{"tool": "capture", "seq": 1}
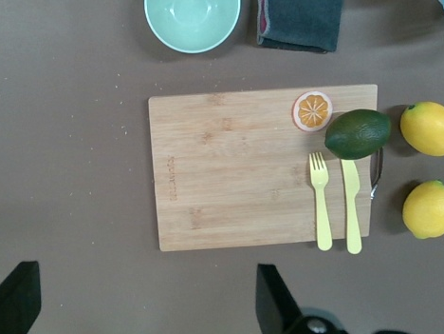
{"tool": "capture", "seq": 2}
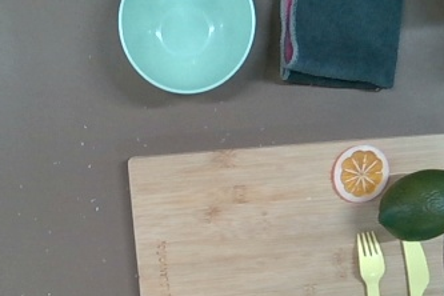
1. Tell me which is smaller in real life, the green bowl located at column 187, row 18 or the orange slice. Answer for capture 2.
orange slice
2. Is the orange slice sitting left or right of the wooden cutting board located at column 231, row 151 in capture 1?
right
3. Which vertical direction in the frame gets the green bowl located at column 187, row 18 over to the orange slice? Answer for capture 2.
down
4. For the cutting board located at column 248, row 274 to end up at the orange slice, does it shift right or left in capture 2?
right
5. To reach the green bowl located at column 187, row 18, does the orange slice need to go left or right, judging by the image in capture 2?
left
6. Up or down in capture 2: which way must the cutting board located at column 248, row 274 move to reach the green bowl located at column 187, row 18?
up
